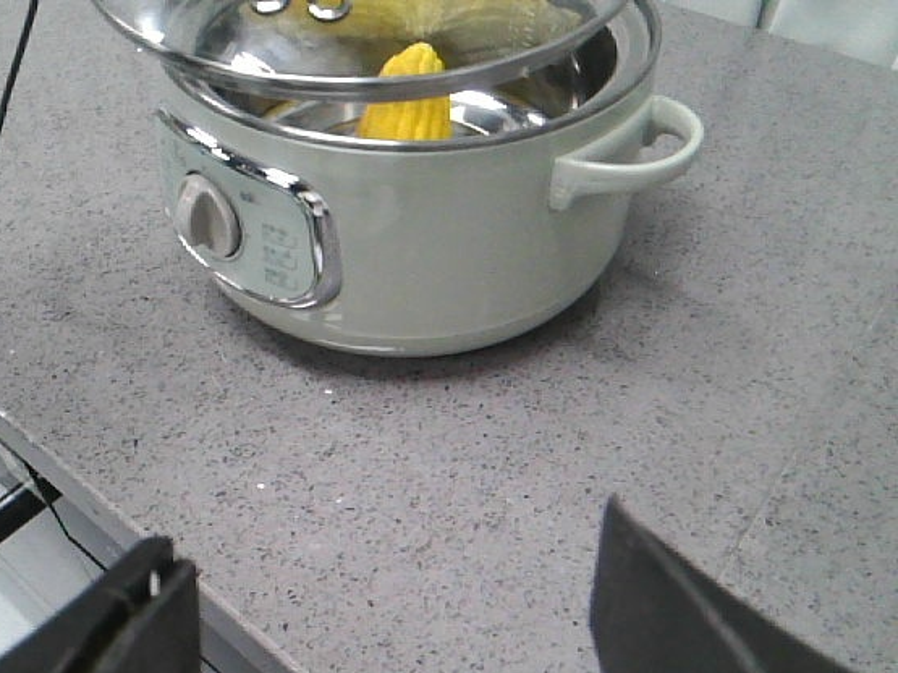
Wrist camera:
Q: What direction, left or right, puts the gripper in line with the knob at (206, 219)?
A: left
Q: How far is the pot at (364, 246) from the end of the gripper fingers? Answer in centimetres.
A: 23.4 cm
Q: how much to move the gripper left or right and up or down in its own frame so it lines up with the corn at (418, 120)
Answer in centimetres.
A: right by 1.6 cm and up by 4.7 cm
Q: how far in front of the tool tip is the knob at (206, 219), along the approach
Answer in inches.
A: 10.1 in
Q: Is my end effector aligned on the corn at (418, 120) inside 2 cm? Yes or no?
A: no
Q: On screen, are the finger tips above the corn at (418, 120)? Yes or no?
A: no
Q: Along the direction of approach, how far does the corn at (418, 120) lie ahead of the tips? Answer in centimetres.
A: 32.1 cm
